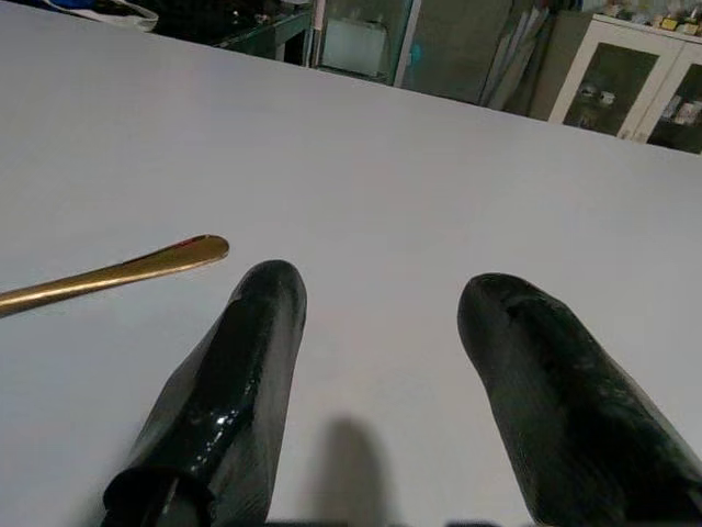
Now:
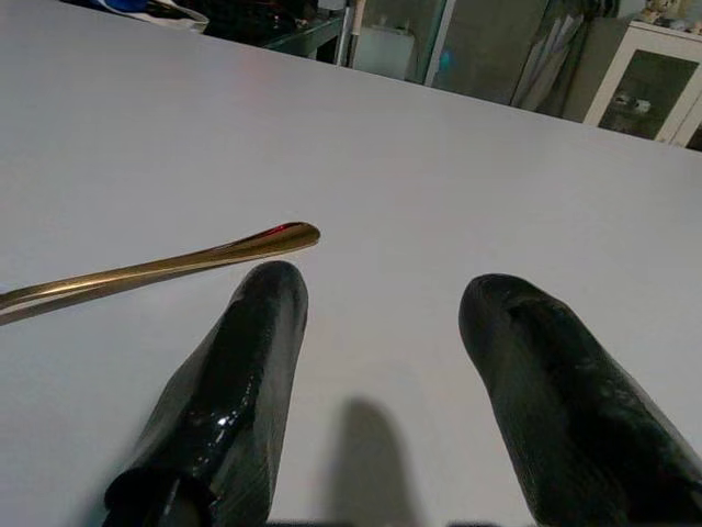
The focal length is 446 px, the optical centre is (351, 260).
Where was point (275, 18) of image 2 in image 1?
[234, 13]
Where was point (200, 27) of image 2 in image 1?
[149, 25]
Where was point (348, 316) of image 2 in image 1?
hidden
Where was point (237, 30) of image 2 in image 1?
[194, 25]
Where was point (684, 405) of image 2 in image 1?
hidden
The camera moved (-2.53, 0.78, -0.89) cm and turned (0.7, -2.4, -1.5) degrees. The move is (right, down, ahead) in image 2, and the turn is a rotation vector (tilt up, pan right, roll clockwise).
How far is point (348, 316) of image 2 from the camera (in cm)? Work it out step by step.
Same point in image 1: hidden, so can't triangulate
Estimated depth ≈ 16.2 cm
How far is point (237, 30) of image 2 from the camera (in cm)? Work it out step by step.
Same point in image 1: (194, 25)
Lens distortion: small
Corrected for the turn = (194, 25) rotated by (-0.7, 2.4, 1.5) degrees = (222, 31)
Shift in x = 222 - 237 = -15 px
Pixels from centre = 222 - 351 = -129 px
Depth = (focal length * move right - pixels from centre * move ahead) / shift = (446 * (-2.53) - (-129) * (-0.89)) / (-15) = (-1128.38 - 114.81) / (-15) = -1243.19 / (-15) = 82.9 cm
